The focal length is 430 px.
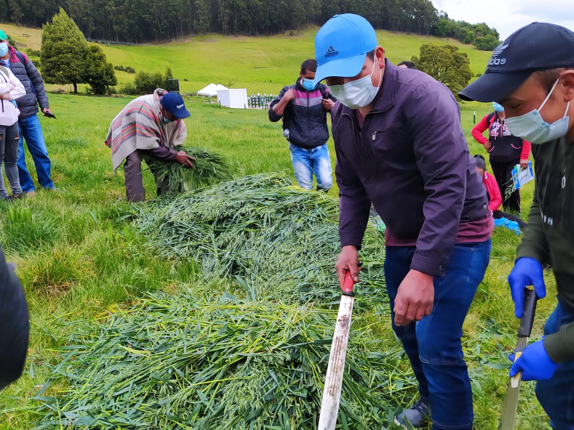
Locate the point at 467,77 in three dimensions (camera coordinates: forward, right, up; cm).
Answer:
(3504, 1472, 1124)

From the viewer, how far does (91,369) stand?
2.71 m

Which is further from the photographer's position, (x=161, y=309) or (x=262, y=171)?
(x=262, y=171)

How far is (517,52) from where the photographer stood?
4.55 ft

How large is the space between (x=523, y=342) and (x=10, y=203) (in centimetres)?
570

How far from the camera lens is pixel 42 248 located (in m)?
4.29

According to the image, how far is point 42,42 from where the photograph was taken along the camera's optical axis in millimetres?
43102

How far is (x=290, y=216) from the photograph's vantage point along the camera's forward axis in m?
4.85

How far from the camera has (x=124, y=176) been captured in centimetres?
725

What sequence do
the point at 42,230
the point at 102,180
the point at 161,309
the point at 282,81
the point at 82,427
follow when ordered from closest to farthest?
the point at 82,427
the point at 161,309
the point at 42,230
the point at 102,180
the point at 282,81

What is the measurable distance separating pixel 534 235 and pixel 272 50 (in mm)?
82572

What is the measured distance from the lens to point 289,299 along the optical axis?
3701 mm

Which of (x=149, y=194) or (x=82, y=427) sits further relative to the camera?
(x=149, y=194)

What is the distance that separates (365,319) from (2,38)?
628 centimetres

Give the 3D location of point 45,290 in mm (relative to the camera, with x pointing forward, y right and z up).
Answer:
(3741, -2073, -646)

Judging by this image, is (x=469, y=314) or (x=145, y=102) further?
(x=145, y=102)

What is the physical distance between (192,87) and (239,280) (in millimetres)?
48820

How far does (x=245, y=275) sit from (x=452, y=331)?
8.15 feet

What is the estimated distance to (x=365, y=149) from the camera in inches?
77.8

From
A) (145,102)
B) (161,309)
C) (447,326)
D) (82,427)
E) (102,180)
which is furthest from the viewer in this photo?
(102,180)

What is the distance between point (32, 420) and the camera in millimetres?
2401

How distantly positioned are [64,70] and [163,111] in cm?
4334

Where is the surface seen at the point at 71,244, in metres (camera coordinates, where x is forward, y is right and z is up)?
(4.64, -2.30, -0.31)
